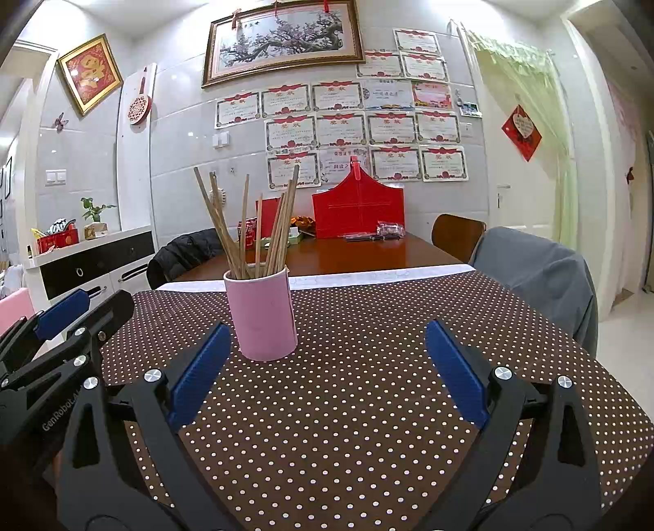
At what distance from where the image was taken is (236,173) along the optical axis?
1282mm

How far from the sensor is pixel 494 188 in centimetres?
125.0

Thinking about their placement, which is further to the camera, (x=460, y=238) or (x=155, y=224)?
(x=155, y=224)

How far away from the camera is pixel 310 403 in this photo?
0.216 meters

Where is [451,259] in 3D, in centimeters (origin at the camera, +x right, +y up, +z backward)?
(34.4, -2.2, -64.8)

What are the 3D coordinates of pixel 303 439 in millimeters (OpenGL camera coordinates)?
(-21, -160, -170)

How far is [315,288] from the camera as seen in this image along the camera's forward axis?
524 millimetres

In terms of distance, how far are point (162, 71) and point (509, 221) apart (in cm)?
259.6

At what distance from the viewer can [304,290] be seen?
0.519m

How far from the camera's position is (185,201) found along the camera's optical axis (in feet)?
4.338

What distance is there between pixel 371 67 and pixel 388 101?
238 millimetres

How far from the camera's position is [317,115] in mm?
1203

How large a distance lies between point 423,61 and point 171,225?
1.838 meters

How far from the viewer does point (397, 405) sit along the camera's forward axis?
199mm

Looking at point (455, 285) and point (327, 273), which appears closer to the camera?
point (455, 285)

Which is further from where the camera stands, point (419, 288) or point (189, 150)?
point (189, 150)

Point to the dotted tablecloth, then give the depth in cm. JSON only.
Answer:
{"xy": [348, 409], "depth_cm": 20.4}

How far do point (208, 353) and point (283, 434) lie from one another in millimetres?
152
